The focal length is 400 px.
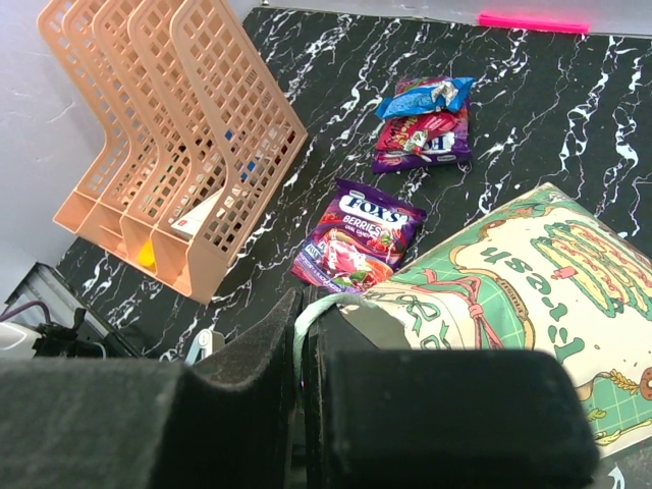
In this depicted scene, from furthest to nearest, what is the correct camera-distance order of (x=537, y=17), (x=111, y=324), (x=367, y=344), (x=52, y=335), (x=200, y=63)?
(x=111, y=324) → (x=537, y=17) → (x=52, y=335) → (x=200, y=63) → (x=367, y=344)

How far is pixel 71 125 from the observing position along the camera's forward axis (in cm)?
73.0

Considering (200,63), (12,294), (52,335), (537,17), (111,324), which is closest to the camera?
(200,63)

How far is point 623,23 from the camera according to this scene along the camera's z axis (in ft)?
1.707

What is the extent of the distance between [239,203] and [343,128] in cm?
20.3

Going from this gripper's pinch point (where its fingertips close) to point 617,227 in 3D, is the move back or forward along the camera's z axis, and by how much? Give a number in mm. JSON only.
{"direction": "forward", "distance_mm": 276}

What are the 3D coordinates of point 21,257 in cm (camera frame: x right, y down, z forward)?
(-58.0, 1.7, 75.3)

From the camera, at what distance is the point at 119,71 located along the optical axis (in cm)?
53.9

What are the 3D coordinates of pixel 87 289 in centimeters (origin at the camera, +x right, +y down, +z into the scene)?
(-42.5, 7.4, 70.5)

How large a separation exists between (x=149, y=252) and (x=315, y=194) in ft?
0.884

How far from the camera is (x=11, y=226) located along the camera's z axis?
72.0cm

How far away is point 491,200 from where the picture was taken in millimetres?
492

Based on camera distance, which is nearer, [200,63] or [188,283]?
[200,63]

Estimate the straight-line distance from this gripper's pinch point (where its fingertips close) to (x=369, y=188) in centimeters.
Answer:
39.5

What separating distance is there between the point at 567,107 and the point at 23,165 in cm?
86.4

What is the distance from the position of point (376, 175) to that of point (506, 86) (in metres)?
0.219

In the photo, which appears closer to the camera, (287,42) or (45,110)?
(45,110)

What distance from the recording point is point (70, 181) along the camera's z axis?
0.765m

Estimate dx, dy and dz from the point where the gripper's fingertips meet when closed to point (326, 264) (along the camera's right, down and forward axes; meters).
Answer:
(0.008, 0.003, 0.349)

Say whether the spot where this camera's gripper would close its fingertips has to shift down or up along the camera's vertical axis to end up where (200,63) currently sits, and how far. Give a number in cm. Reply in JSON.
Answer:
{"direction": "up", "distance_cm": 22.9}

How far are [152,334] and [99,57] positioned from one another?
42.3cm

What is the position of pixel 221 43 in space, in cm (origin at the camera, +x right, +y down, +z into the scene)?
(-12.5, -24.4, 47.4)

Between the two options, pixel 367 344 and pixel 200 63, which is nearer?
pixel 367 344

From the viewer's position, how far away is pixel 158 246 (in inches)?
22.74

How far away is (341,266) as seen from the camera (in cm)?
49.3

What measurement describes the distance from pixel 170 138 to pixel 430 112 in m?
0.398

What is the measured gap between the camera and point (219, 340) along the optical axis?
21.02 inches
